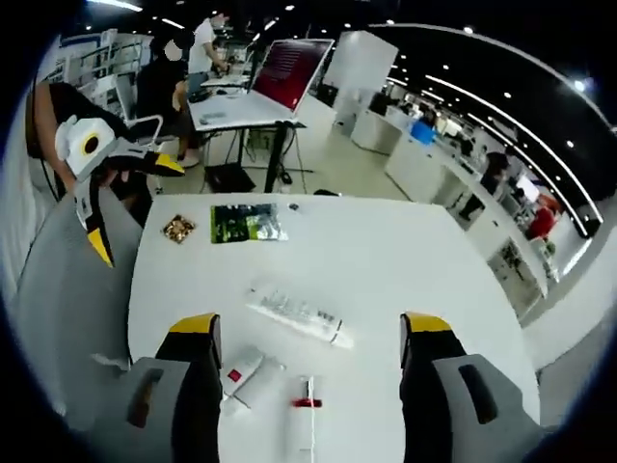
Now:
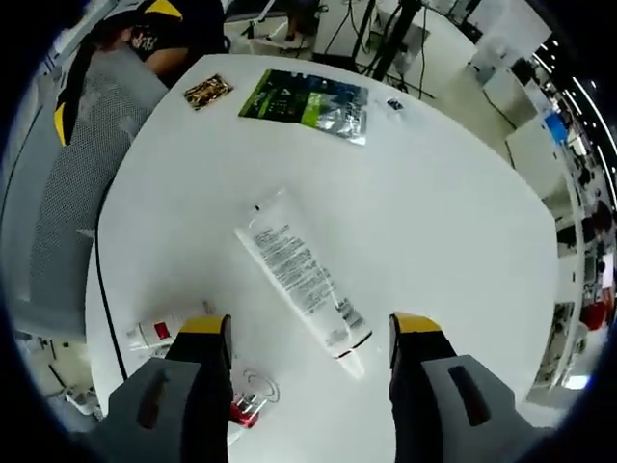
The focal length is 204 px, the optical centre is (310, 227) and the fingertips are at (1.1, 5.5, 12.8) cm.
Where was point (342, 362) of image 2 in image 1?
[336, 340]
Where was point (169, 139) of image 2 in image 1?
[169, 267]
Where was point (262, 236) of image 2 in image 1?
[264, 301]
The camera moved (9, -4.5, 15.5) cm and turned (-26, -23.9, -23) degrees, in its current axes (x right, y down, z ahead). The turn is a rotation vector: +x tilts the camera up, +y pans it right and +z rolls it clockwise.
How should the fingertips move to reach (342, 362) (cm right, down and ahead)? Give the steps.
Match in image 1: (336, 340)
Lens distortion: significant, but it mostly cancels in the depth
With the camera's turn undone = (336, 340) rotated by (26, 23.9, 23) degrees = (392, 262)
Shift in y = 262 − 362 = -100 px
Pixels from centre = 262 − 227 = 35 px
Depth = (focal length × move down − pixels from centre × move ahead) / shift = (204 × (-4.5) − 35 × 15.5) / (-100) = (-918 − 542.5) / (-100) = -1460.5 / (-100) = 14.6 cm
Right of the camera ≈ 2.8 cm
Down from the camera ≈ 11.6 cm
From the fingertips = (right, down, depth) − fingertips = (2.8, 11.6, 14.6) − (1.1, 5.5, 12.8) = (1.7, 6.1, 1.8) cm
Between the fingers? no
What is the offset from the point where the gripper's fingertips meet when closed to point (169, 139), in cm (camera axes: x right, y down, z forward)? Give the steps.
Match in image 1: (169, 267)
Lens distortion: significant, but it mostly cancels in the depth
With the camera's turn undone = (169, 267) rotated by (26, 23.9, 23) degrees = (280, 138)
Shift in x = 280 − 169 = 111 px
Pixels from centre = 280 − 310 = -30 px
Depth = (focal length × move right − pixels from centre × move ahead) / shift = (204 × 9 − (-30) × 15.5) / 111 = (1836 − (-465)) / 111 = 2301 / 111 = 20.7 cm
Right of the camera ≈ -19.0 cm
Down from the camera ≈ -11.9 cm
From the fingertips = (right, down, depth) − fingertips = (-19.0, -11.9, 20.7) − (1.1, 5.5, 12.8) = (-20.1, -17.4, 7.9) cm
Between the fingers? no
